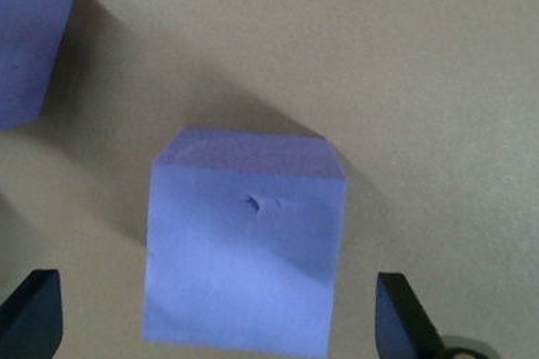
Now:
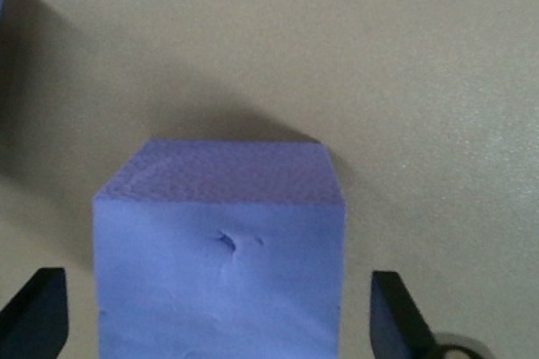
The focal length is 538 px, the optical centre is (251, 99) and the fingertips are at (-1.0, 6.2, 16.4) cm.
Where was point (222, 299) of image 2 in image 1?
[246, 248]
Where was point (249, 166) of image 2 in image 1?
[269, 150]
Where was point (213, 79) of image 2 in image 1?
[240, 80]
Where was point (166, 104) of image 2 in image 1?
[200, 98]
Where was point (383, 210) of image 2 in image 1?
[374, 198]
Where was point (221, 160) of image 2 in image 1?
[246, 145]
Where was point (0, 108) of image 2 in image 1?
[61, 93]
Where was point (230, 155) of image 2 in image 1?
[252, 142]
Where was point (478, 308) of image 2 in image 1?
[449, 287]
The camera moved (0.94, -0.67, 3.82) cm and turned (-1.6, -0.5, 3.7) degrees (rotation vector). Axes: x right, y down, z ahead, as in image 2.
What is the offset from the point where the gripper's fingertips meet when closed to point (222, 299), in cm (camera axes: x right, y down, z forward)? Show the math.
Same point in image 1: (246, 248)
Lens distortion: small
Corrected for the turn = (246, 248) rotated by (1.6, 0.5, -3.7) degrees = (260, 232)
Shift in y = 232 − 299 = -67 px
Pixels from centre = 232 − 99 = 133 px
Depth = (focal length × move down − pixels from centre × move ahead) ÷ shift = (538 × (-0.67) − 133 × 3.82) ÷ (-67) = (-360.46 − 508.06) ÷ (-67) = -868.52 ÷ (-67) = 13.0 cm
Right of the camera = (x − centre x) × depth ÷ focal length = (222 − 251) × 13.0 ÷ 538 = -0.7 cm
Down from the camera = (y − centre y) × depth ÷ focal length = (299 − 99) × 13.0 ÷ 538 = 4.8 cm
Offset = (right, down, depth) − fingertips = (-0.7, 4.8, 13.0) − (-1.0, 6.2, 16.4) = (0.3, -1.4, -3.4) cm
Between the fingers? maybe
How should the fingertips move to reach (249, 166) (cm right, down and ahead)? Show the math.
Same point in image 1: (269, 150)
Lens distortion: small
Corrected for the turn = (269, 150) rotated by (1.6, 0.5, -3.7) degrees = (276, 133)
Shift in y = 133 − 166 = -33 px
Pixels from centre = 133 − 99 = 34 px
Depth = (focal length × move down − pixels from centre × move ahead) ÷ shift = (538 × (-0.67) − 34 × 3.82) ÷ (-33) = (-360.46 − 129.88) ÷ (-33) = -490.34 ÷ (-33) = 14.9 cm
Right of the camera = (x − centre x) × depth ÷ focal length = (249 − 251) × 14.9 ÷ 538 = -0.1 cm
Down from the camera = (y − centre y) × depth ÷ focal length = (166 − 99) × 14.9 ÷ 538 = 1.9 cm
Offset = (right, down, depth) − fingertips = (-0.1, 1.9, 14.9) − (-1.0, 6.2, 16.4) = (0.9, -4.3, -1.5) cm
Between the fingers? no
